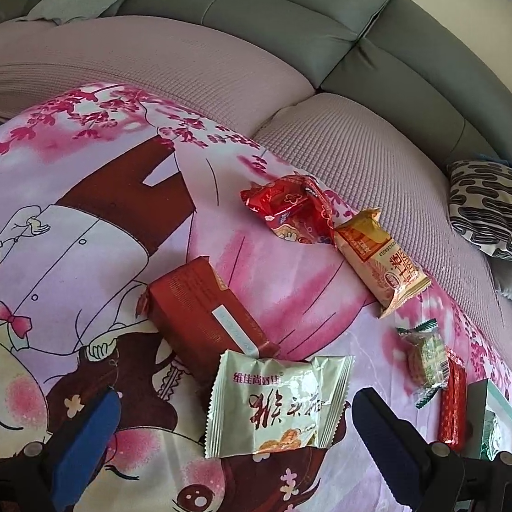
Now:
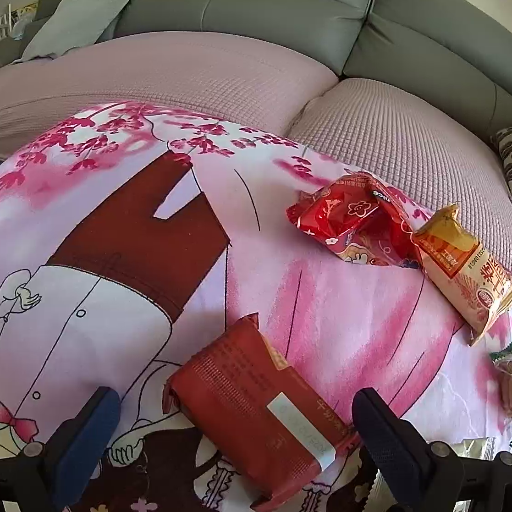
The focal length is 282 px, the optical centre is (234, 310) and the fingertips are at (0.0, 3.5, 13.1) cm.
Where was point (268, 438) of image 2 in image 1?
[211, 333]
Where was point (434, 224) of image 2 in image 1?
[357, 221]
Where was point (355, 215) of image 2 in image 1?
[289, 202]
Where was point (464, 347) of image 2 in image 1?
[373, 318]
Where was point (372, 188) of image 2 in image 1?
[306, 186]
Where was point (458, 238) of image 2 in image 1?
[373, 232]
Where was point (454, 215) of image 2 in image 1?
[374, 216]
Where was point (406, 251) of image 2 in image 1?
[323, 231]
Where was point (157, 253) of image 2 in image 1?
[143, 208]
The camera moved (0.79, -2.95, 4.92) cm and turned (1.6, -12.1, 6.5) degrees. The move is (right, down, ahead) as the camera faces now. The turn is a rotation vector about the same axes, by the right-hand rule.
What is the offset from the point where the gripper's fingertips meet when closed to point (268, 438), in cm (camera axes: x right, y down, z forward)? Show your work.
Match in image 1: (211, 333)
Lens distortion: too large to triangulate
Depth by eye ≈ 9.2 cm
Right of the camera ≈ 1.2 cm
Down from the camera ≈ 4.5 cm
From the fingertips = (right, down, depth) - fingertips = (1.2, 4.5, 9.2) - (0.0, 3.5, 13.1) = (1.2, 1.0, -3.9) cm
Between the fingers? maybe
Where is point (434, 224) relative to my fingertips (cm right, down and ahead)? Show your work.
Match in image 1: (357, 221)
Lens distortion: too large to triangulate
Depth by eye ≈ 14.5 cm
Right of the camera ≈ 13.2 cm
Down from the camera ≈ -5.6 cm
From the fingertips = (right, down, depth) - fingertips = (13.2, -5.6, 14.5) - (0.0, 3.5, 13.1) = (13.2, -9.1, 1.4) cm
Between the fingers? no
